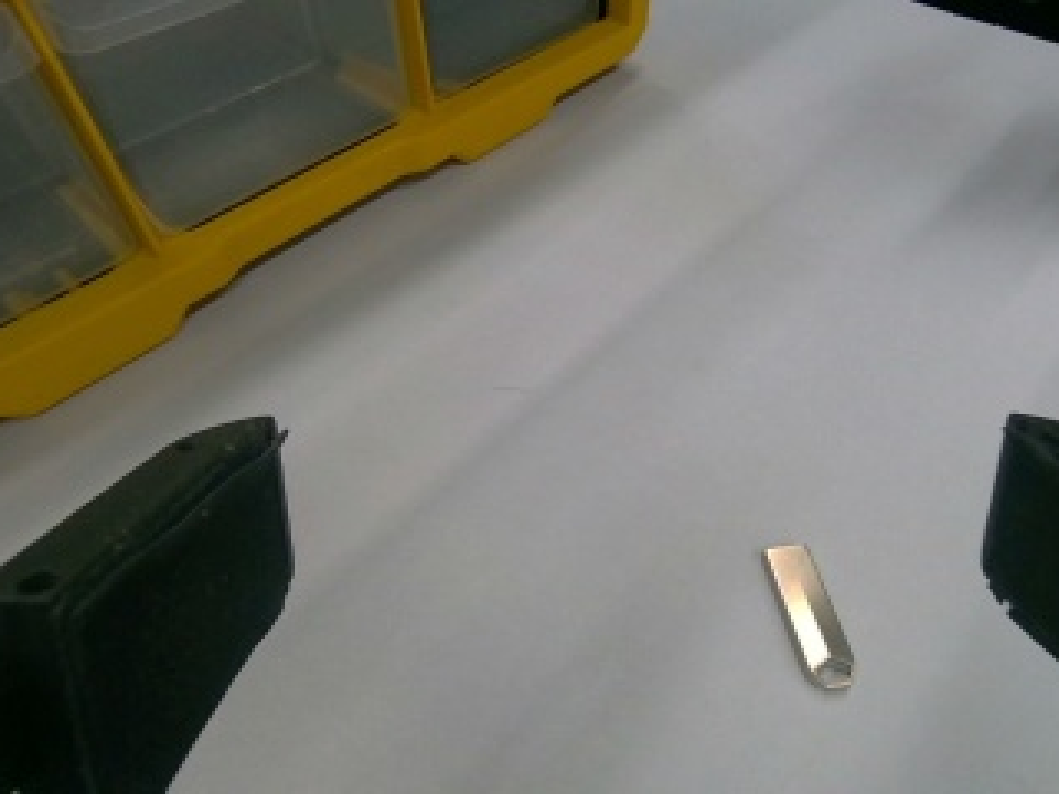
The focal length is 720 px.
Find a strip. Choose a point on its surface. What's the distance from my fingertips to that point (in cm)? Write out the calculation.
Where the fingertips would meet: at (620, 445), depth ~ 11.4 cm
Strip: at (809, 613), depth ~ 18.5 cm
Forward = object depth - fingertip depth = 18.5 - 11.4 = 7.1 cm
Right of the fingertips ~ 5.5 cm
Down from the fingertips ~ 4.9 cm
Total distance = sqrt(forward**2 + right**2 + down**2) = sqrt(7.1**2 + 5.5**2 + 4.9**2) = 10.2 cm
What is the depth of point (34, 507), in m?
0.205
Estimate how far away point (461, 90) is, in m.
0.307
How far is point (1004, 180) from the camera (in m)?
0.311
